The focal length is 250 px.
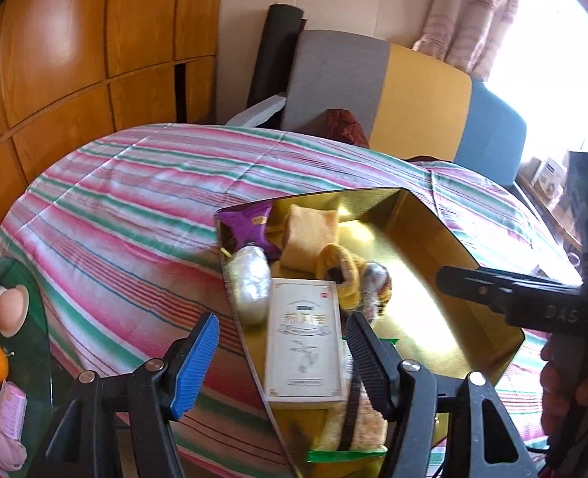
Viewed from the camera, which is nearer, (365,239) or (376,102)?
(365,239)

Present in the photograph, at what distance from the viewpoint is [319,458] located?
128 millimetres

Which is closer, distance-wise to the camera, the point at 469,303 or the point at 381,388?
the point at 381,388

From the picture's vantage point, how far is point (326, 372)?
14.5 cm

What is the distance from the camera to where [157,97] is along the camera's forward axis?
80.0 centimetres

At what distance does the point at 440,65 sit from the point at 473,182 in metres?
0.625

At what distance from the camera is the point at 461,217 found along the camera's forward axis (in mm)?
420

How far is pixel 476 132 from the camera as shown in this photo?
30.35 inches

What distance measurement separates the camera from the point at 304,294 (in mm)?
186

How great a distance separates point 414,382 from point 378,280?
0.451 ft

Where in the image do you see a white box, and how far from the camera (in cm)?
(306, 339), 16.0 cm

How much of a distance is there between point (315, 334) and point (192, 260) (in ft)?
0.567

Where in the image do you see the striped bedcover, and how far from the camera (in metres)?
(119,218), 0.298 metres

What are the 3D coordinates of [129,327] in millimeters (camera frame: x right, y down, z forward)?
(-160, 86, 192)

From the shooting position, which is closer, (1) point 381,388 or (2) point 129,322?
(1) point 381,388

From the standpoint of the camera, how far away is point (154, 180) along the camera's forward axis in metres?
0.375

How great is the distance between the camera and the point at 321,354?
15.3 cm

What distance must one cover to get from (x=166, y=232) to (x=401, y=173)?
0.470 metres

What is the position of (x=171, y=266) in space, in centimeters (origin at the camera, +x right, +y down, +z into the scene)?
(-13.9, 3.0, 25.6)
